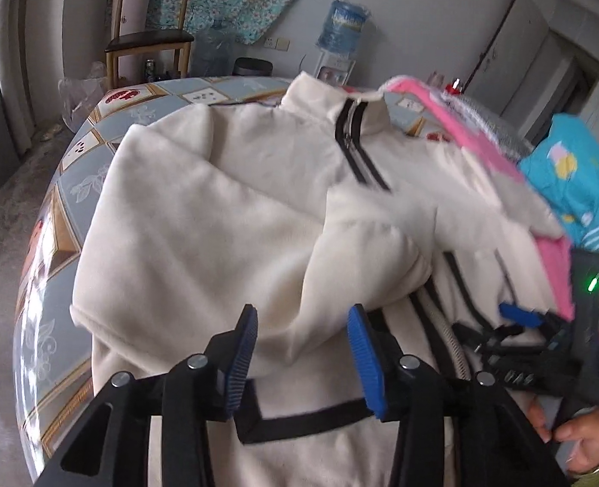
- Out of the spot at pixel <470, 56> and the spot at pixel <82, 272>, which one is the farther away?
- The spot at pixel <470, 56> is the more distant one.
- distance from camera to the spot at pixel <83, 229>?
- The depth is 6.3 inches.
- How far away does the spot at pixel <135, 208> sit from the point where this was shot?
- About 6.3 inches.
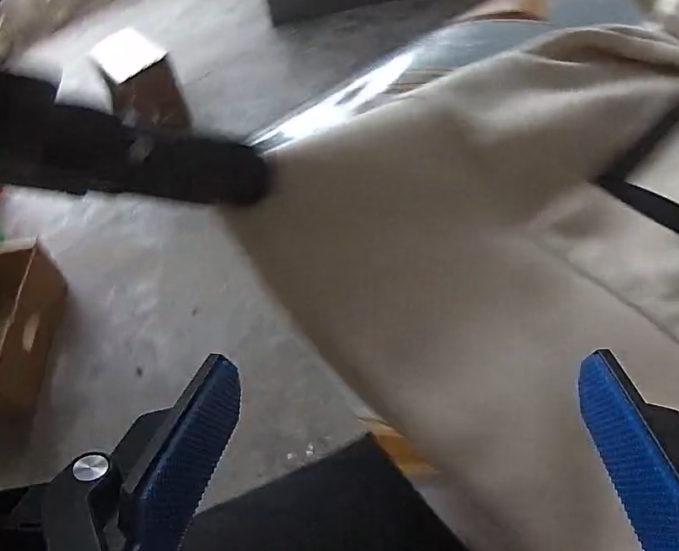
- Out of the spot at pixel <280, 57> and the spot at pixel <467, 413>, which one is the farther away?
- The spot at pixel <280, 57> is the more distant one.
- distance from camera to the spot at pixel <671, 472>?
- The depth is 2.6 inches.
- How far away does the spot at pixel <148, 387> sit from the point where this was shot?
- About 28.7 inches.
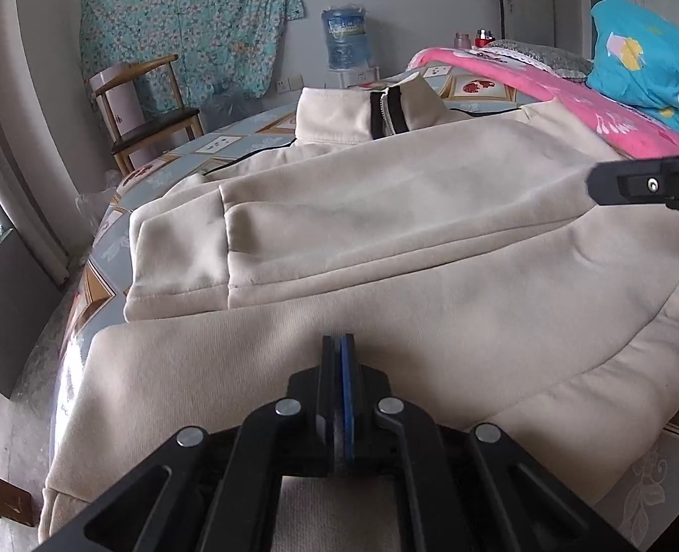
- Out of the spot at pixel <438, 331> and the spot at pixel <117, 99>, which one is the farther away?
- The spot at pixel <117, 99> is the more distant one.
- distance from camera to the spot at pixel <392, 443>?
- The depth is 2.7 inches.
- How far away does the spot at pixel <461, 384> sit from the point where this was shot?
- About 4.4 inches.
